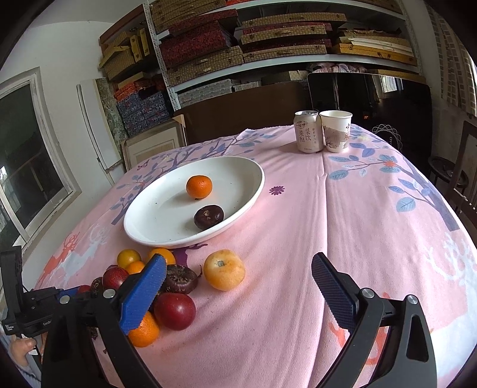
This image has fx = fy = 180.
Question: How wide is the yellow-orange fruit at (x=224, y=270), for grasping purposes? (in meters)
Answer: 0.040 m

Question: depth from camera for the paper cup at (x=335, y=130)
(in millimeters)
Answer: 318 mm

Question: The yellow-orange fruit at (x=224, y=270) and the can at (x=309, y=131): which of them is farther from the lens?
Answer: the can

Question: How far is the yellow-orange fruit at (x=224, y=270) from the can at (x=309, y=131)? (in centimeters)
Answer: 32.6 cm

